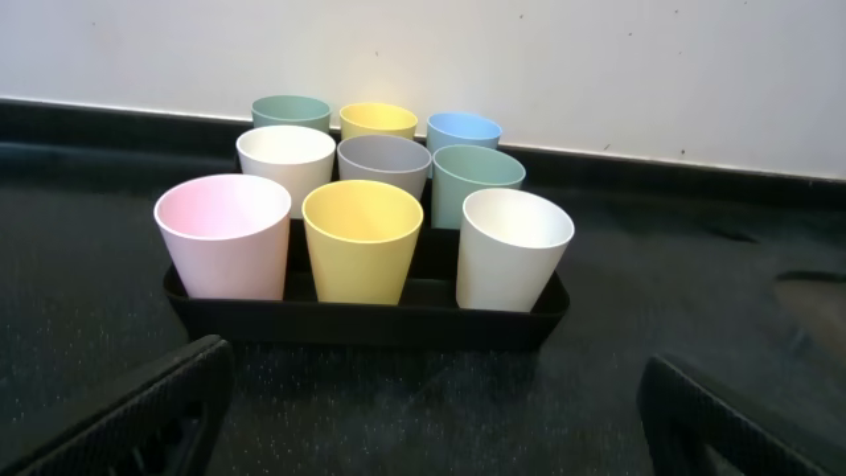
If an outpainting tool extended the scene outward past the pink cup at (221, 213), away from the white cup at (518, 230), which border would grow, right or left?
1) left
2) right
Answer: 1) left
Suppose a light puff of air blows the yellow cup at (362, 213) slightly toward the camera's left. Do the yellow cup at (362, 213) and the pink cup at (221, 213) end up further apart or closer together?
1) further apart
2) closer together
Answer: 2) closer together
